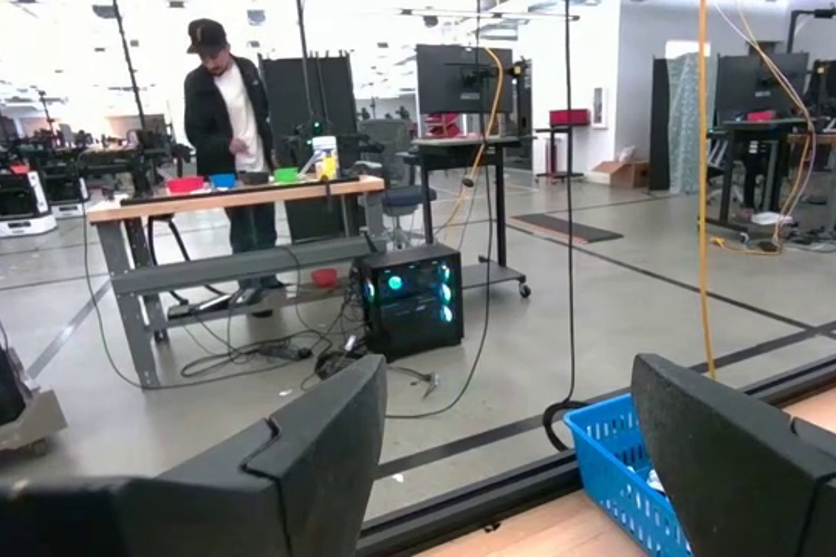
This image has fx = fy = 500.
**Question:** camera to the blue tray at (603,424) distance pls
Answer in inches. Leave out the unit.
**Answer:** 13.3

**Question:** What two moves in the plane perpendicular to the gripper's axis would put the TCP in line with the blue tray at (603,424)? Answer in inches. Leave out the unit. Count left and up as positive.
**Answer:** -3.4, -5.9

